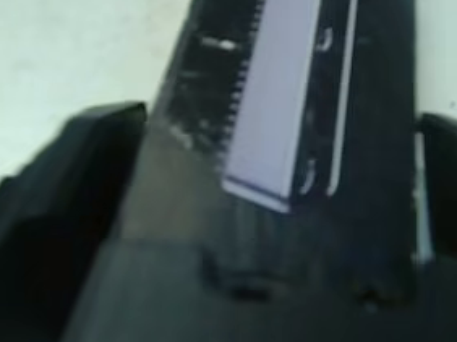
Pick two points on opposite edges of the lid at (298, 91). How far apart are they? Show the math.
Physical span ≈ 5.4 cm
Endpoints: (175, 57), (414, 123)
Span in the image = √((414 − 175)² + (123 − 57)²) = 248 px
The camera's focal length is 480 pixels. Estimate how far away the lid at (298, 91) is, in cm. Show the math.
Distance from the camera = focal length × physical span / span in the image = 480 × 5.4 / 248 = 10.5 cm
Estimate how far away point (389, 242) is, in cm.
8.7
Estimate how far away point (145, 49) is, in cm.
13.4
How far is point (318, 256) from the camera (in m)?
0.083
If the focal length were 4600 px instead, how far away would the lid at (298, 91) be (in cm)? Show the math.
Distance from the camera = focal length × physical span / span in the image = 4600 × 5.4 / 248 = 100.2 cm
